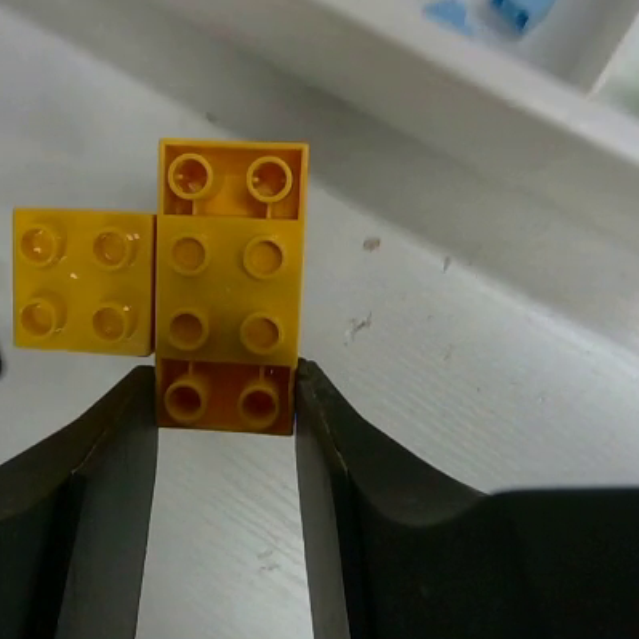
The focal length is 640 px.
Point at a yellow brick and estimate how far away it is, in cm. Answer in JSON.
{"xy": [80, 263], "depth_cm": 13.6}
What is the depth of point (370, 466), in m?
0.09
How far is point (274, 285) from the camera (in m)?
0.13
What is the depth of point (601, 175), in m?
0.13
